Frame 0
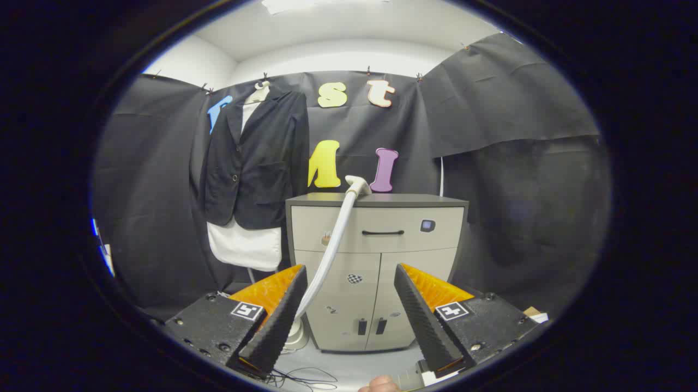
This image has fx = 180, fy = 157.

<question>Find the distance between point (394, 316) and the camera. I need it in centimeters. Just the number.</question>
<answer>54.4</answer>
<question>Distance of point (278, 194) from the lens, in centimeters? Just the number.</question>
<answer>53.7</answer>
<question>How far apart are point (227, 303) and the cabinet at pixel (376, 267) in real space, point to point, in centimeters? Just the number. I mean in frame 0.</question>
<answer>48.9</answer>
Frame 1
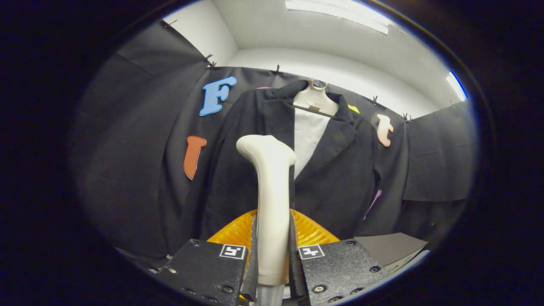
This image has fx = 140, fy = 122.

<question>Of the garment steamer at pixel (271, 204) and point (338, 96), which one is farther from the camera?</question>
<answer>point (338, 96)</answer>
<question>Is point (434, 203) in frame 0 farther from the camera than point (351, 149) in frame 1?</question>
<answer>Yes.</answer>
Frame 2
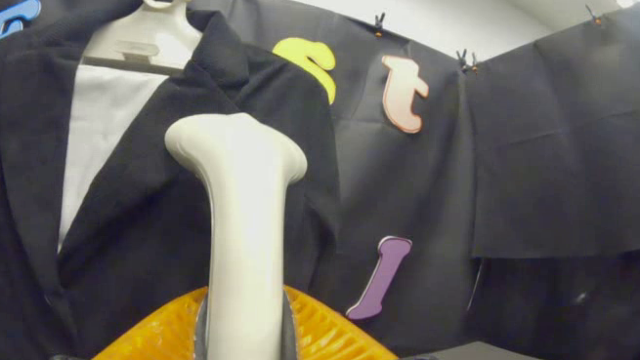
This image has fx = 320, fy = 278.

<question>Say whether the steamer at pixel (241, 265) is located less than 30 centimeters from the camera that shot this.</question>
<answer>Yes.</answer>
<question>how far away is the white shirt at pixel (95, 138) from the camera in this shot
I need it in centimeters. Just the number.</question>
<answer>20.6</answer>
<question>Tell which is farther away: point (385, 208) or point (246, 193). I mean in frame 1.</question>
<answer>point (385, 208)</answer>
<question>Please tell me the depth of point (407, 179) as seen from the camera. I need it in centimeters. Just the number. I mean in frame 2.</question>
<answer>89.6</answer>
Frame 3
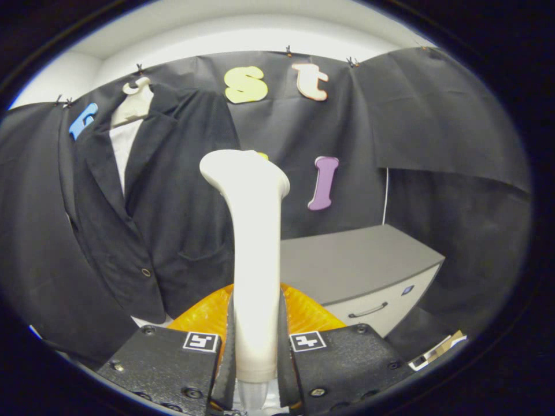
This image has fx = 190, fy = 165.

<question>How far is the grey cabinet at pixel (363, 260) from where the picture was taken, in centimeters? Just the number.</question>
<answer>46.4</answer>
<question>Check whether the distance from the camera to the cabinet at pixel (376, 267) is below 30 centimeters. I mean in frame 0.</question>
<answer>No.</answer>
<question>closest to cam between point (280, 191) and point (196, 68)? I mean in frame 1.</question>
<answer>point (280, 191)</answer>
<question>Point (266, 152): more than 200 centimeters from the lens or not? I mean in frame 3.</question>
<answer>No.</answer>
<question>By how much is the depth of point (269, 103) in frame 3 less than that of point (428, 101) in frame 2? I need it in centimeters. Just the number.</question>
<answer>25.2</answer>
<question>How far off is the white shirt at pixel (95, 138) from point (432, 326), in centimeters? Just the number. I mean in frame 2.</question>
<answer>108.5</answer>
